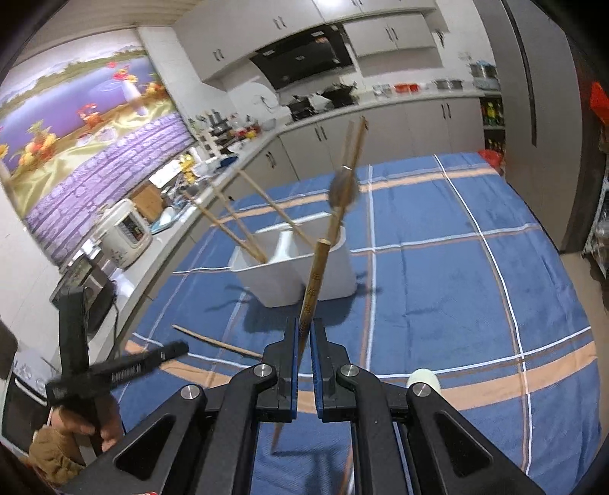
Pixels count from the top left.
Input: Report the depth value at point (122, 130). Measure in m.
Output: 1.051 metres
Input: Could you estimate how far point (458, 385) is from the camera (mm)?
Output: 174 millimetres
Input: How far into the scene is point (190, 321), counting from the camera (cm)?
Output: 40.6 centimetres
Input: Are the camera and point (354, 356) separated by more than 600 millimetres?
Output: no
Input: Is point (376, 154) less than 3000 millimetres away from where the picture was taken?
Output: yes
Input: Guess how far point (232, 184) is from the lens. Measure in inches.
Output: 52.7 inches
